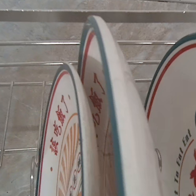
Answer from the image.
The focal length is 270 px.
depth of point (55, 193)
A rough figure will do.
24 cm from the camera.
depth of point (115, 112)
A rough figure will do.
7 cm from the camera.
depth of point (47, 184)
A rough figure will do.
25 cm from the camera.
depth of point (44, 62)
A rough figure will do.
32 cm from the camera.
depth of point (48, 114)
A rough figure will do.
24 cm from the camera.
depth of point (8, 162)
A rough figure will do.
29 cm from the camera.
